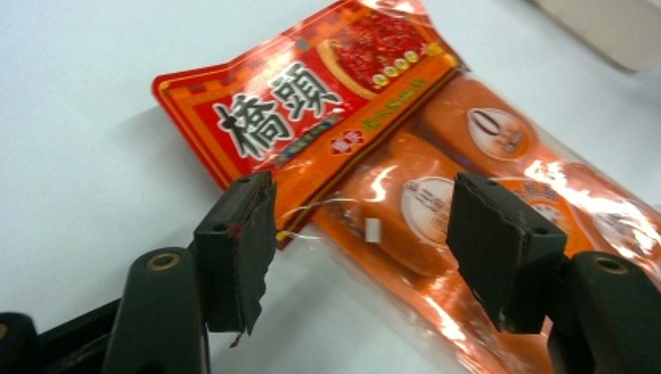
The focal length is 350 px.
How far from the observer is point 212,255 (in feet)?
0.23

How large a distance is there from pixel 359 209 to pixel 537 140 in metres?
0.11

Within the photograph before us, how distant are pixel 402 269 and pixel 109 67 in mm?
175

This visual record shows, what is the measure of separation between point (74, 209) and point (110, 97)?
60 millimetres

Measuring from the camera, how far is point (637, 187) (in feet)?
0.73

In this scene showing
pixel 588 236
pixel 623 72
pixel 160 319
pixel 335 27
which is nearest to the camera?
pixel 160 319

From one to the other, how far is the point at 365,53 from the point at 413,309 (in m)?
0.14

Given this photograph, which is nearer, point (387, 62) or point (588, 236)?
point (588, 236)

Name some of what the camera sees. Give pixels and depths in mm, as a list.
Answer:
- header [312,97]: 181 mm
- orange pouches [438,210]: 150 mm

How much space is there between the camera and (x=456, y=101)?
190mm

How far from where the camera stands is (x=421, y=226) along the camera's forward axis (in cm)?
14.7

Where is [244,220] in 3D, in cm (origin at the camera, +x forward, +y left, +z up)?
(7.7, 1.9, -0.7)

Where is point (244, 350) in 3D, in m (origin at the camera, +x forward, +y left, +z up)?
(0.126, 0.031, -0.060)

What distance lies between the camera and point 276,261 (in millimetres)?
146

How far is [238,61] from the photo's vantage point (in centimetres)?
17.5

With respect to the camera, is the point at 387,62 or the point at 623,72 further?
the point at 623,72

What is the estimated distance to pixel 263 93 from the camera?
172mm

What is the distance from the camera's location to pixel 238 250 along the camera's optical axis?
0.07 m
